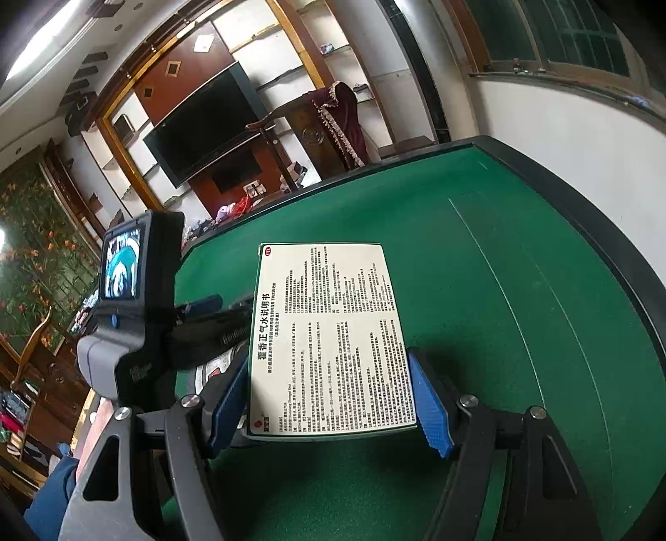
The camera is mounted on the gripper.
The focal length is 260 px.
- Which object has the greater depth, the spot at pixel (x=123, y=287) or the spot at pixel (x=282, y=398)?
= spot at pixel (x=123, y=287)
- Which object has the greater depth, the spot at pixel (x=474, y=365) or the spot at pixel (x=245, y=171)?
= spot at pixel (x=245, y=171)
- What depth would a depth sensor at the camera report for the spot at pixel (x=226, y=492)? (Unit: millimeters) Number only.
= 158
